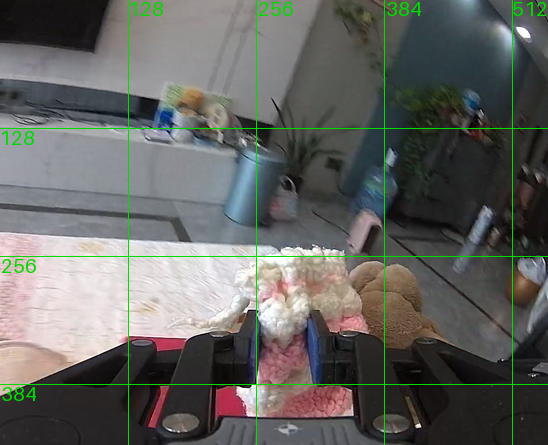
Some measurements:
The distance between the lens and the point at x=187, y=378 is 0.08 m.
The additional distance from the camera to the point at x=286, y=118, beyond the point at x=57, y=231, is 0.95 m.
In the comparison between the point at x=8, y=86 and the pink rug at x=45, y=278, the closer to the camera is the pink rug at x=45, y=278.
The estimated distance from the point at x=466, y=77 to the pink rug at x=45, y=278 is 3.40 m.
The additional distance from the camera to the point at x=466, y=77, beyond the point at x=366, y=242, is 0.73 m.
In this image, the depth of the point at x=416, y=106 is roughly 2.50 m.
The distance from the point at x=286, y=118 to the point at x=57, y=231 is 1.52 m.
